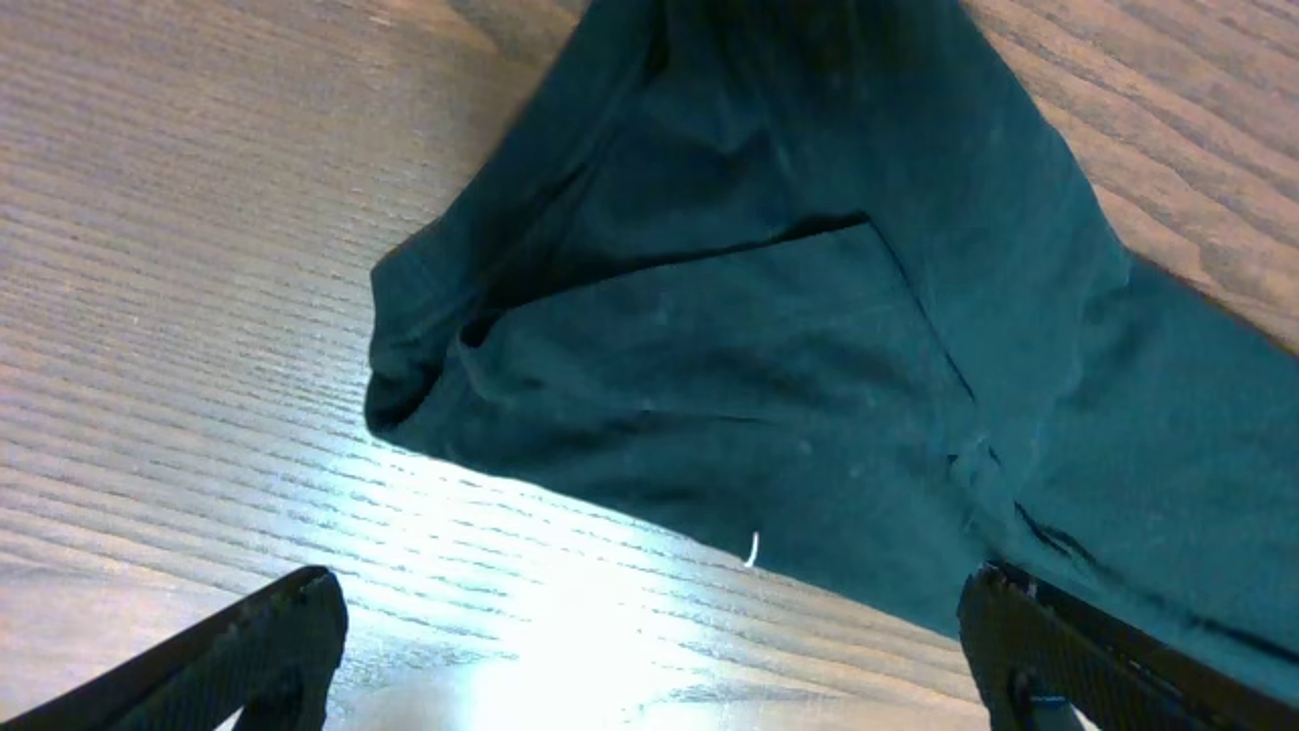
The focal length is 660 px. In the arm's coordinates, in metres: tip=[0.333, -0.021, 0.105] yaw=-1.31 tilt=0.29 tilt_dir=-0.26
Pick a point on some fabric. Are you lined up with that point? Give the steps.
Fabric: at (774, 311)
Going straight down, the gripper lands at: (598, 401)
Gap right in the image ≈ 0.056 m
Gap up in the image ≈ 0.027 m
Image right, in the arm's axes = (cos(yaw), sin(yaw)) = (cos(-1.31), sin(-1.31)) = (0.258, -0.966)
Image up, in the arm's axes = (-sin(yaw), cos(yaw)) = (0.966, 0.258)
Move = gap right × image right + gap up × image up = 0.056 × (0.258, -0.966) + 0.027 × (0.966, 0.258) = (0.041, -0.047) m
New position = tip + move = (0.333, -0.021) + (0.041, -0.047) = (0.374, -0.068) m
Distance to move = √(0.041² + (-0.047)²) = 0.062 m
Lined up (within 0.02 m)? 0.062 ≥ 0.02, so no
